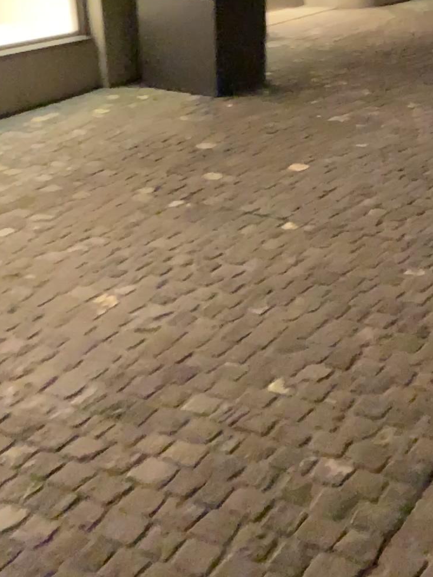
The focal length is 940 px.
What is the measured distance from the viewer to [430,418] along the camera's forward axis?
2.47 metres

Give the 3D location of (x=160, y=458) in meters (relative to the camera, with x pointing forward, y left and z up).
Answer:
(2.35, 0.14, -0.42)

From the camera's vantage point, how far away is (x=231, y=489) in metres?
2.22

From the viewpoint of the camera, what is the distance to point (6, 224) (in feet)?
12.9

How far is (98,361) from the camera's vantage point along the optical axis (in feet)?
9.25

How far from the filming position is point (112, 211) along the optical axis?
405cm

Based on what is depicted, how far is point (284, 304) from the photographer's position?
314cm

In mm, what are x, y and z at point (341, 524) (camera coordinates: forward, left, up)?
(2089, -280, -529)

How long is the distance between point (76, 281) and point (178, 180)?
1.21 m

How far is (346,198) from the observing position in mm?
4114

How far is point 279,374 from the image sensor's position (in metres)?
2.71

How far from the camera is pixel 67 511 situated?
216 cm

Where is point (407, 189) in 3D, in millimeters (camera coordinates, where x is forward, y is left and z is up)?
(4197, -862, 448)

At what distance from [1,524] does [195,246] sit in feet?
5.61
